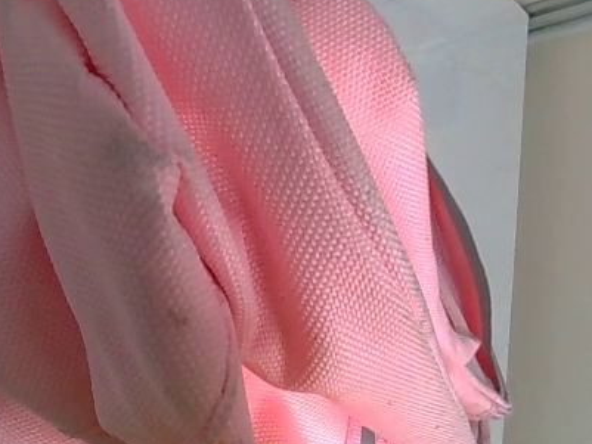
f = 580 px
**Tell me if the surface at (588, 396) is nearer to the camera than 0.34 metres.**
No

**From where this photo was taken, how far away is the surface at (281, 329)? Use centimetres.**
The camera is 7.9 centimetres from the surface at (281, 329).

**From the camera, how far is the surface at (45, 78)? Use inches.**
That's 2.6 inches.

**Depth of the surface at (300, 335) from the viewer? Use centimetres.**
Estimated at 7.8 centimetres.

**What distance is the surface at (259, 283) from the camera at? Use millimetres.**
Around 77 millimetres.

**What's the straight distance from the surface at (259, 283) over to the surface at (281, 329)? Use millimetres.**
7 millimetres or so.

